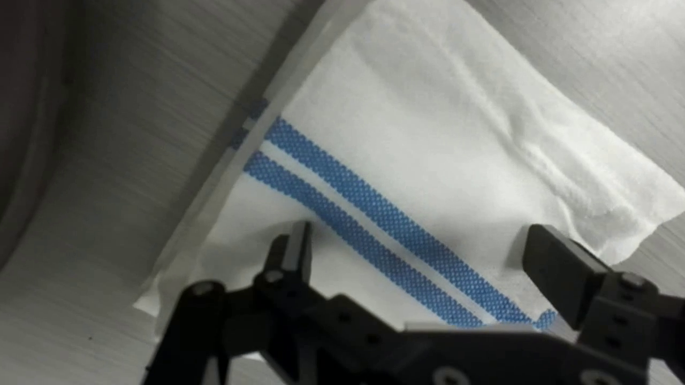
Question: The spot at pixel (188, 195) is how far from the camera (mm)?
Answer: approx. 167 millimetres

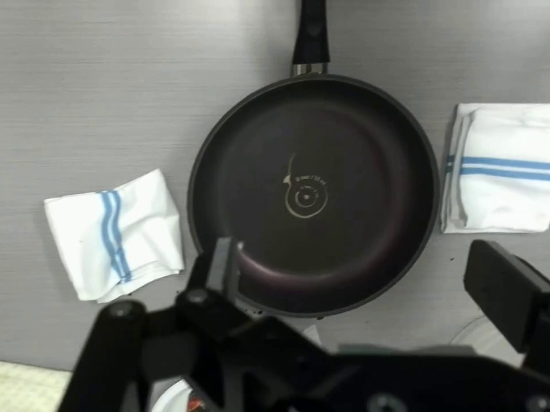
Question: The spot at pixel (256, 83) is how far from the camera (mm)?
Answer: approx. 532 millimetres

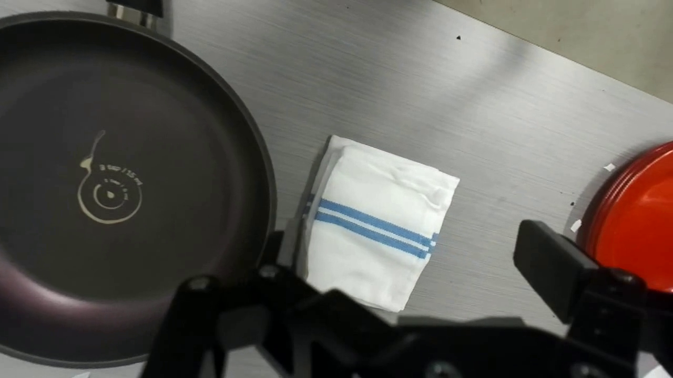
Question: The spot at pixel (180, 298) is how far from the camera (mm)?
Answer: approx. 101 millimetres

